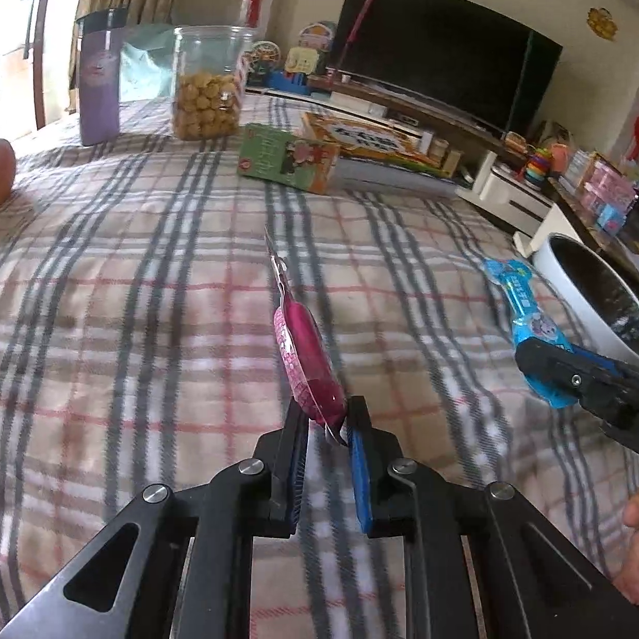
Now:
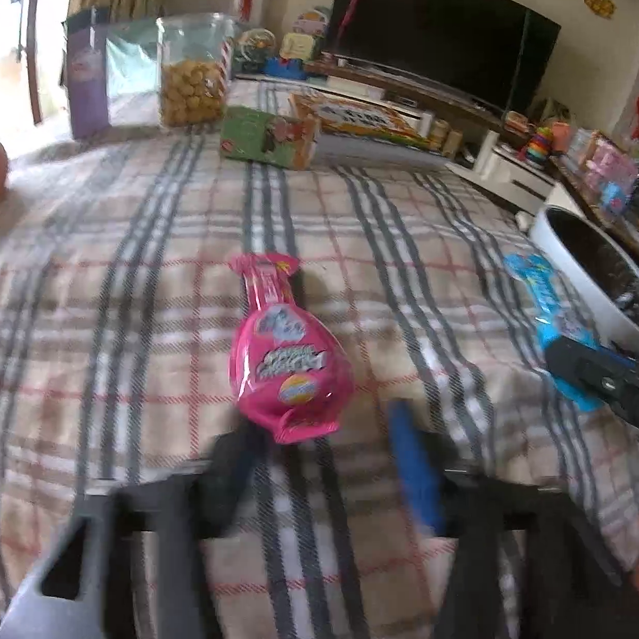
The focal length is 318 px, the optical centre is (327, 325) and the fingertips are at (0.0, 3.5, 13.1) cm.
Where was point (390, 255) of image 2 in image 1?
[410, 285]
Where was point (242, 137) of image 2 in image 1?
[262, 157]
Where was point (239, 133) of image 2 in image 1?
[259, 153]
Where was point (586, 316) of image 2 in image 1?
[587, 343]
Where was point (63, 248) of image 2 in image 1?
[79, 262]
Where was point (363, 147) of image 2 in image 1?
[379, 173]
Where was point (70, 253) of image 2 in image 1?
[88, 267]
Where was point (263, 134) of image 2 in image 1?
[283, 156]
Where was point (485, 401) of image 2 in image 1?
[503, 426]
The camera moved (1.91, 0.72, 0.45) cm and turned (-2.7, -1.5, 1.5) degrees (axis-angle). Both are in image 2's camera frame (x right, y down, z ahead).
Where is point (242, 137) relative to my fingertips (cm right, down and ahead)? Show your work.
Match in image 1: (262, 157)
Lens distortion: too large to triangulate
Estimated depth ≈ 23.3 cm
Right of the camera ≈ -7.4 cm
Down from the camera ≈ -16.3 cm
From the fingertips = (right, down, depth) - fingertips = (-7.4, -16.3, 23.3) - (0.0, 3.5, 13.1) = (-7.4, -19.8, 10.2) cm
Between the fingers? no
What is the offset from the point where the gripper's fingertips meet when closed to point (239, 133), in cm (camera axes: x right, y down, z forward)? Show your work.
Match in image 1: (259, 153)
Lens distortion: too large to triangulate
Estimated depth ≈ 23.1 cm
Right of the camera ≈ -7.7 cm
Down from the camera ≈ -16.7 cm
From the fingertips = (right, down, depth) - fingertips = (-7.7, -16.7, 23.1) - (0.0, 3.5, 13.1) = (-7.7, -20.2, 10.0) cm
Between the fingers? no
